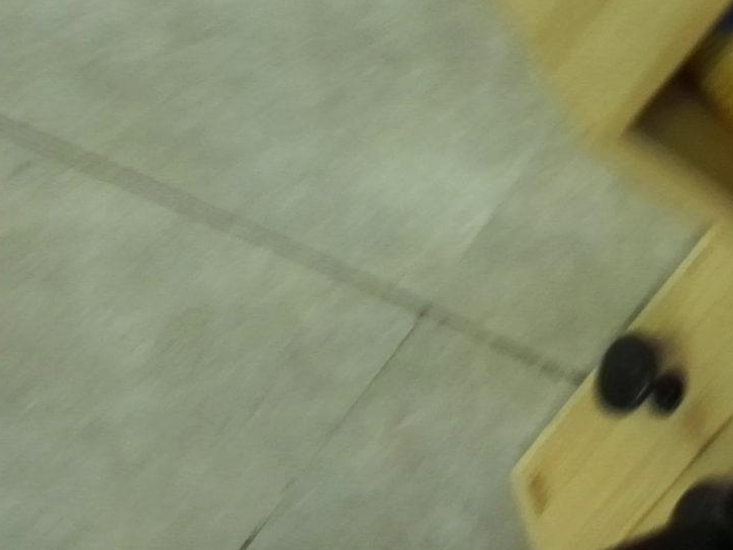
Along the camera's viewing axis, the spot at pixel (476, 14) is 35 centimetres out.
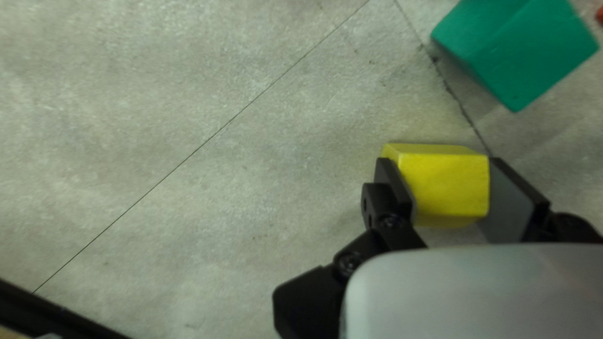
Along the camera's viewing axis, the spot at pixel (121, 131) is 17 centimetres out.
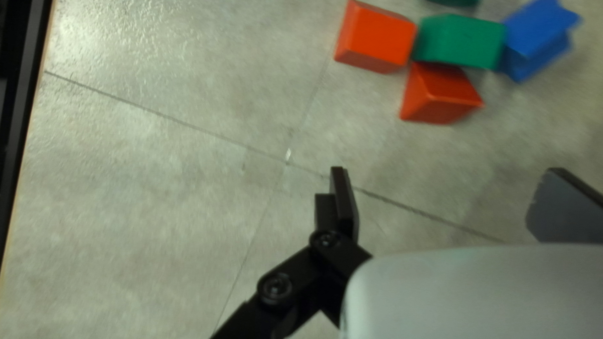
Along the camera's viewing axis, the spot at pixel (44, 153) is 23 centimetres out.
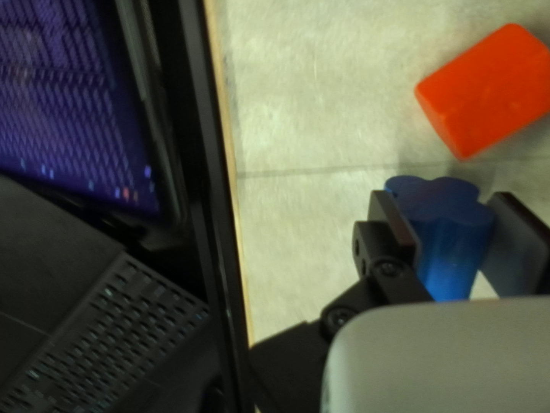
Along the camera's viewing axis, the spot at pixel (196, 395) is 51 centimetres out.
